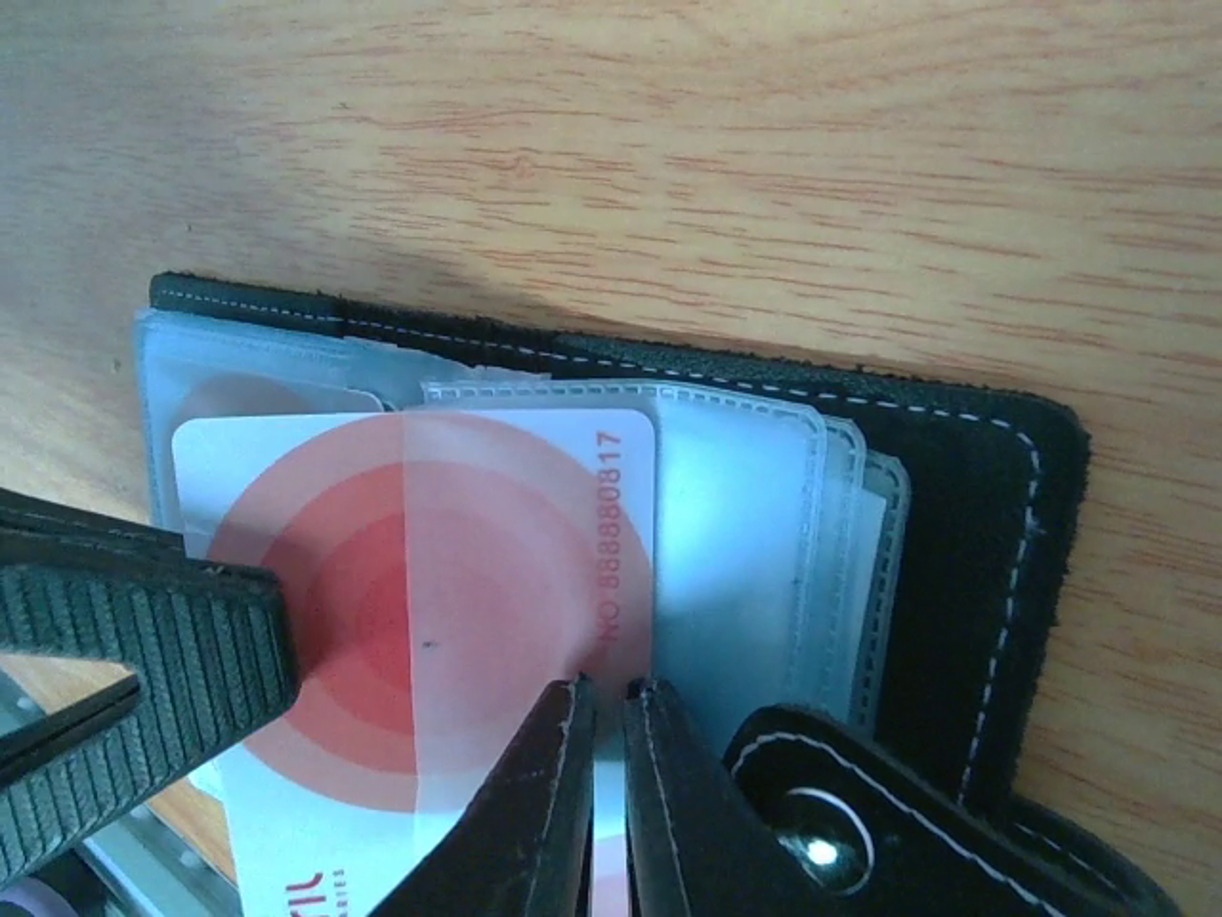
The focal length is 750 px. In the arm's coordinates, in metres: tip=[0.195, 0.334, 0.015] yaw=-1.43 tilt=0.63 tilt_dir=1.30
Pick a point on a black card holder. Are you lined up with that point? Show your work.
Black card holder: pixel (995, 459)
Where the gripper would land if lowered straight down: (610, 719)
Gap right in the picture ≈ 0.040 m
Gap up in the picture ≈ 0.038 m
Picture right, in the arm's axes = (cos(yaw), sin(yaw)) = (cos(-1.43), sin(-1.43)) = (0.140, -0.990)
Picture up, in the arm's axes = (-sin(yaw), cos(yaw)) = (0.990, 0.140)
Move = gap right × picture right + gap up × picture up = 0.040 × (0.140, -0.990) + 0.038 × (0.990, 0.140) = (0.043, -0.034) m
Goal = tip + move = (0.195, 0.334) + (0.043, -0.034) = (0.238, 0.300) m
Length of the move = √(0.043² + (-0.034)²) = 0.055 m
Lined up (within 0.02 m)? 0.055 ≥ 0.02, so no
